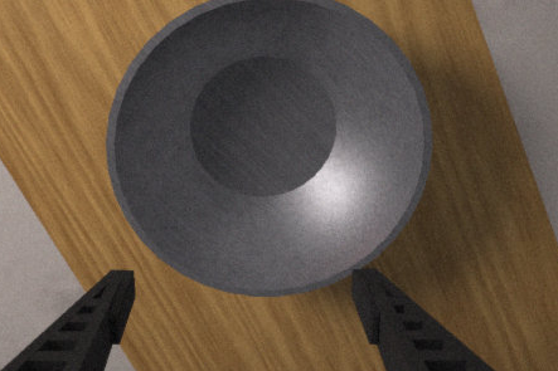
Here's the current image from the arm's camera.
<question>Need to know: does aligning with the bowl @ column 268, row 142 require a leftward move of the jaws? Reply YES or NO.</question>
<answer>NO</answer>
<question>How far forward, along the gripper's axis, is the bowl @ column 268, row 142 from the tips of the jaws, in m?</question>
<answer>approx. 0.075 m</answer>
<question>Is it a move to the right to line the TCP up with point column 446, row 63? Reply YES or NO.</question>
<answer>YES</answer>
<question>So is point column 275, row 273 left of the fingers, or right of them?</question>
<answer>right</answer>
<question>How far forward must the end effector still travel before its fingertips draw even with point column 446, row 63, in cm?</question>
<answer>approx. 7.9 cm</answer>
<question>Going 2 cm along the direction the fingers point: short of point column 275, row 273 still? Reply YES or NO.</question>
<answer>YES</answer>
